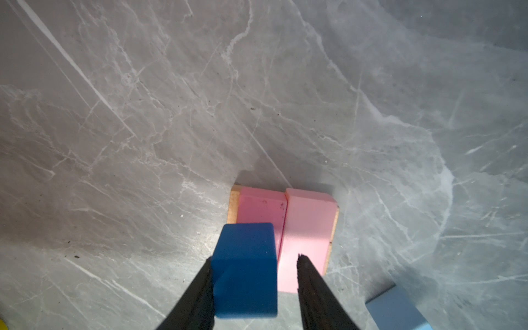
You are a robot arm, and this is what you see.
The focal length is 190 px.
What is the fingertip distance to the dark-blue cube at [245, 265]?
The gap is 15 mm.

